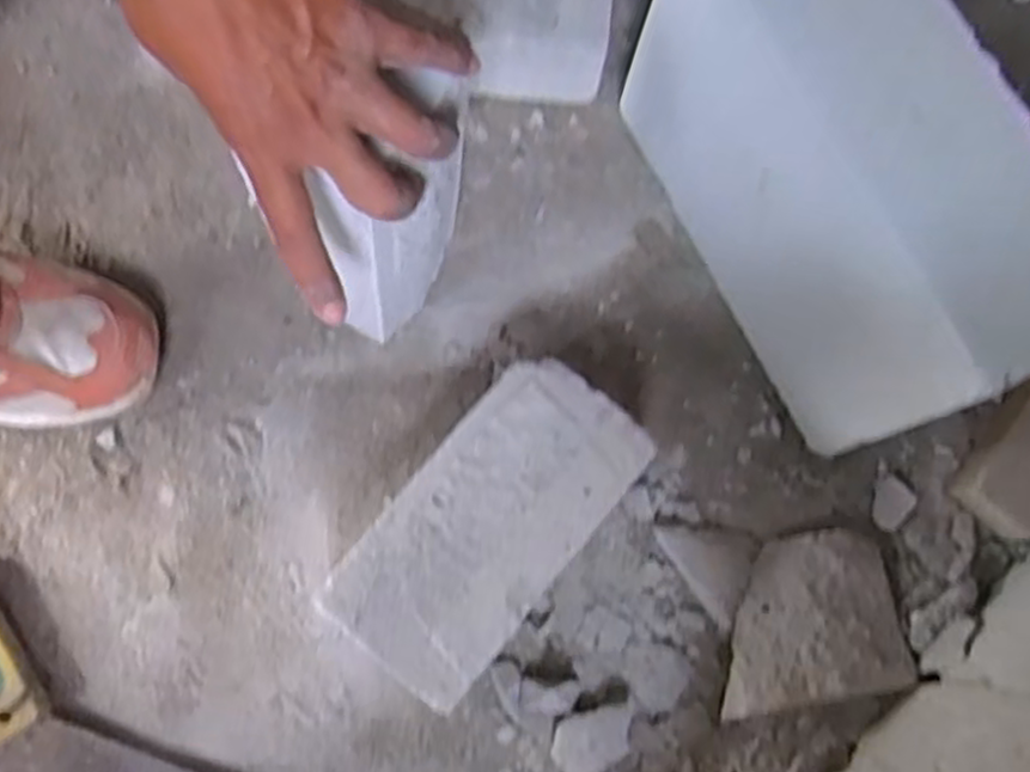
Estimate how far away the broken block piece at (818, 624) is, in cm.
55.4
